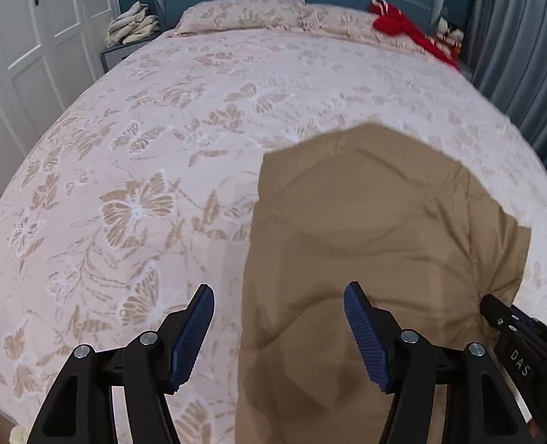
Of the bed near [119, 138] and the spot at [365, 53], which sits deeper in the scene?
[A] the bed near [119, 138]
[B] the spot at [365, 53]
B
Of the spot at [116, 204] and the spot at [384, 54], which sits deeper in the scene?
[A] the spot at [116, 204]
[B] the spot at [384, 54]
B
Of the spot at [200, 57] and the spot at [204, 431], which sits deeper in the scene?
[A] the spot at [204, 431]
[B] the spot at [200, 57]
B
